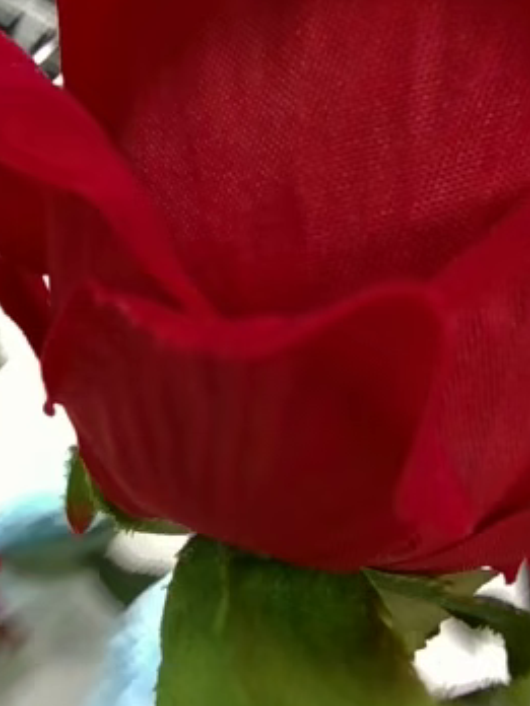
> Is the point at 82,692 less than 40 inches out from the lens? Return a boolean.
True
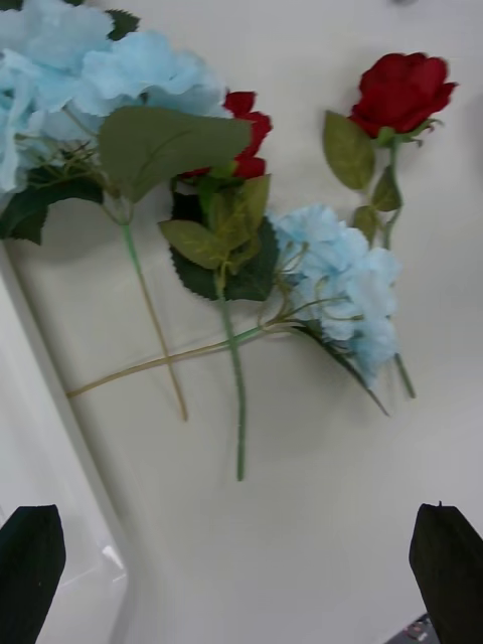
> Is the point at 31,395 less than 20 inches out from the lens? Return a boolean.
True
